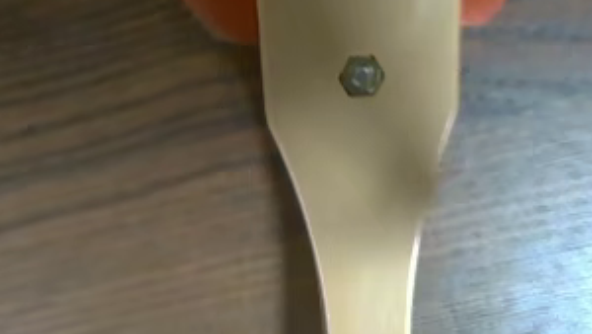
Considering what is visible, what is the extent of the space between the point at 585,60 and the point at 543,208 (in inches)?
1.27

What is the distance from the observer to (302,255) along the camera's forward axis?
0.463ft

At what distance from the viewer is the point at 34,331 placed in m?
0.146

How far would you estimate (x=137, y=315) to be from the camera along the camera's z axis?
14.5 cm

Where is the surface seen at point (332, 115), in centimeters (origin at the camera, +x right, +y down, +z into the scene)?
(0.6, -0.9, 11.4)

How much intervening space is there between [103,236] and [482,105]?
3.33 inches

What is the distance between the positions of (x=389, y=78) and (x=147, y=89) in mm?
49

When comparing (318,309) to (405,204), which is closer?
(405,204)

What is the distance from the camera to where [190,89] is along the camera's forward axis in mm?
128

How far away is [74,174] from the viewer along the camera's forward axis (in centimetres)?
13.3

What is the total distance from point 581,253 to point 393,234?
0.049 metres

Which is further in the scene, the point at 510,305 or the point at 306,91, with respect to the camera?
the point at 510,305

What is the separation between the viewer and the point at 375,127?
0.114 meters

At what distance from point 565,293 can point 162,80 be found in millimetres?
100

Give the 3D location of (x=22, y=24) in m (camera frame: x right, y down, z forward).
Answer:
(-0.053, -0.028, 0.122)

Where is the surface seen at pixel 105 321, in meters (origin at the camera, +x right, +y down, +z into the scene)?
(-0.044, 0.035, 0.146)

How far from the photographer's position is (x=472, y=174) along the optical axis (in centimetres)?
13.6

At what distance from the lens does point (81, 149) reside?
131mm

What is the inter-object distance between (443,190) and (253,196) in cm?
4.0

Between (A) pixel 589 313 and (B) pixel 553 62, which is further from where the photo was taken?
(A) pixel 589 313

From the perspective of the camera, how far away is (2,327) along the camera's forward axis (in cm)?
14.6
